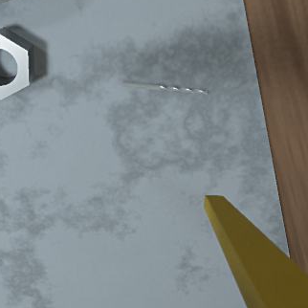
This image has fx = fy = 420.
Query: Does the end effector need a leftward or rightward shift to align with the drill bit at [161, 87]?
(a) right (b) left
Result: a
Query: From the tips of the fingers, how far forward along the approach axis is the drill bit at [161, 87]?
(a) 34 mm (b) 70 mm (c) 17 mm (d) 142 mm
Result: d
